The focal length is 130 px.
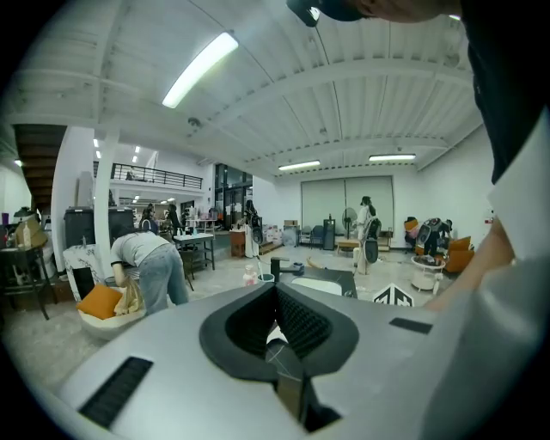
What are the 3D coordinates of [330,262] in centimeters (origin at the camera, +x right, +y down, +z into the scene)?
(146.0, 109.5, 312.2)

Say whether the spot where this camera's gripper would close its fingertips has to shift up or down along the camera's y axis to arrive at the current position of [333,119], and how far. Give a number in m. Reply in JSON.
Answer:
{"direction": "up", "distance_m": 1.883}

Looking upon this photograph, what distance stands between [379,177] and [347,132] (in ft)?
9.020

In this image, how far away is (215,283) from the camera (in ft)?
6.781

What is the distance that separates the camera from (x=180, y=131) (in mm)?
2031

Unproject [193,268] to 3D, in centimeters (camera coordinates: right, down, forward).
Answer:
(-178.6, 107.8, 253.6)

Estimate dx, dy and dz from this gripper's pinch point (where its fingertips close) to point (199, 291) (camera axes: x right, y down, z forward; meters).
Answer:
(-1.186, 1.085, 1.642)

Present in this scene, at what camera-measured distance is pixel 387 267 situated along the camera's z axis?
237.5cm

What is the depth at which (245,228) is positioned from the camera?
11.933 ft

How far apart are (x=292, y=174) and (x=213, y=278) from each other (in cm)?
448.2

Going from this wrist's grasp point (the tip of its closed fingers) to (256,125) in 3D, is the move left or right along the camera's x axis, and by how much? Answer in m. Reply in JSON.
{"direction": "left", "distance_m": 0.347}

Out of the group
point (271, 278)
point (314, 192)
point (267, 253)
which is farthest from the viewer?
point (314, 192)

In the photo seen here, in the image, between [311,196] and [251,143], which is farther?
[311,196]

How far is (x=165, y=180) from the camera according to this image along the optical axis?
5666 millimetres

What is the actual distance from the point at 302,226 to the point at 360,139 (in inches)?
137.52

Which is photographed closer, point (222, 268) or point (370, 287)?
point (370, 287)

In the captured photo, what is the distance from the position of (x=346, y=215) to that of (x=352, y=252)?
4.299ft

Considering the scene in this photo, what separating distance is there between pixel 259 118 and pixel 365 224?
115.53 inches

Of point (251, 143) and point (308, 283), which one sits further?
point (251, 143)

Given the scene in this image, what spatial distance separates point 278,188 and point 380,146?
3789 mm

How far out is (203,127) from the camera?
1.984 m

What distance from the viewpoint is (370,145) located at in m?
2.308

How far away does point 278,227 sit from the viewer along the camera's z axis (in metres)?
5.307

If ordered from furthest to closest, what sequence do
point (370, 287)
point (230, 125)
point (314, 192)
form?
point (314, 192)
point (230, 125)
point (370, 287)

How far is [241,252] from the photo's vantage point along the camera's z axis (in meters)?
3.521

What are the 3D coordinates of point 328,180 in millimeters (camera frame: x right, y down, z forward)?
(2067, -1526, 4583)

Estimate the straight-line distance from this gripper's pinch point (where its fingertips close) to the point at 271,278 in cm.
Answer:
49.3
